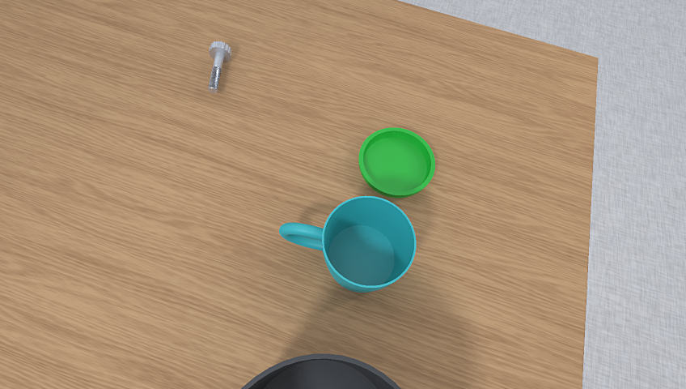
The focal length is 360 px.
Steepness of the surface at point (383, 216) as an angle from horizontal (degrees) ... 85
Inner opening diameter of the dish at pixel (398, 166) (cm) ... 7.0
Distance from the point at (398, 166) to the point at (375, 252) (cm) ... 9.6
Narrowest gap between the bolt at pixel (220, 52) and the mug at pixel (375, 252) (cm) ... 18.1
